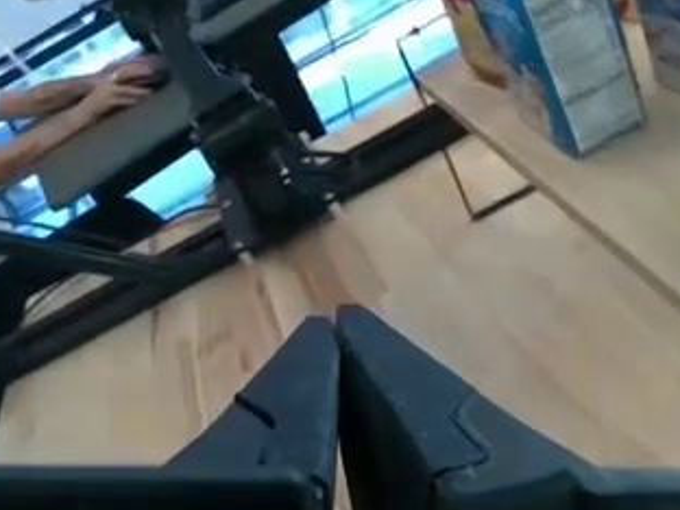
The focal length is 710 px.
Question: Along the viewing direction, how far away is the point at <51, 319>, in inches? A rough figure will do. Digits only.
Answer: 32

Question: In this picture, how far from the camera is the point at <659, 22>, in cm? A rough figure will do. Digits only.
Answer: 37

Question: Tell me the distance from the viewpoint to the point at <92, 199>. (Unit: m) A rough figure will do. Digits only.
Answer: 1.01

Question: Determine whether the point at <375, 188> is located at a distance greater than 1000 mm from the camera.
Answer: No

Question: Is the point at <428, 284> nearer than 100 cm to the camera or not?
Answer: Yes

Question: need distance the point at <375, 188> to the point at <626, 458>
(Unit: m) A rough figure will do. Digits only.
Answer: 0.42

